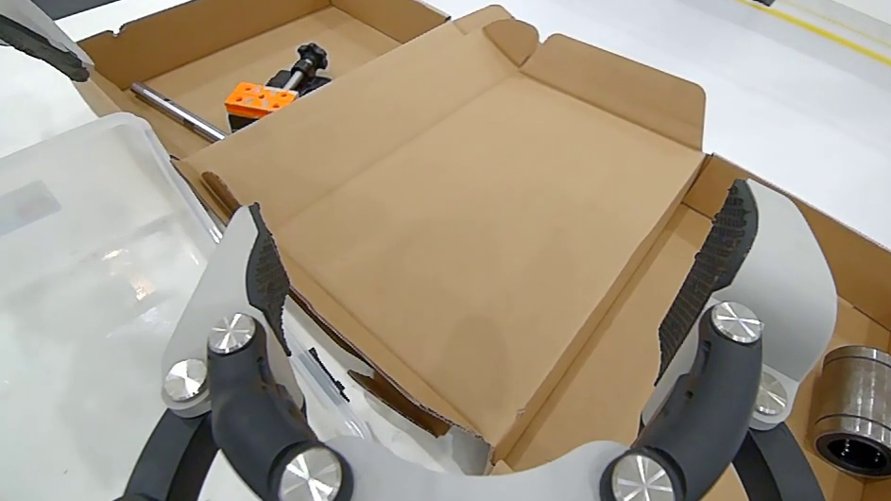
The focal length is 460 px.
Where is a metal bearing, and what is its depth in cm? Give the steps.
Pixel: (862, 412)
Edge pixels: (857, 476), (859, 346)
Apparent size = √((859 − 857)² + (476 − 346)²) = 130 px
Actual size ≈ 8.3 cm
Distance = focal length × actual size ÷ apparent size = 460 × 8.3 ÷ 130 = 29.4 cm
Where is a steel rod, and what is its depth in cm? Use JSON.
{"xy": [174, 110], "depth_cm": 44.5}
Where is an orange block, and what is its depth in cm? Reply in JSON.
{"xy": [260, 99], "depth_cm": 40.7}
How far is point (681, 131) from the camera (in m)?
0.399
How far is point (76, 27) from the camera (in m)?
0.540
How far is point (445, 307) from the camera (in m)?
0.284
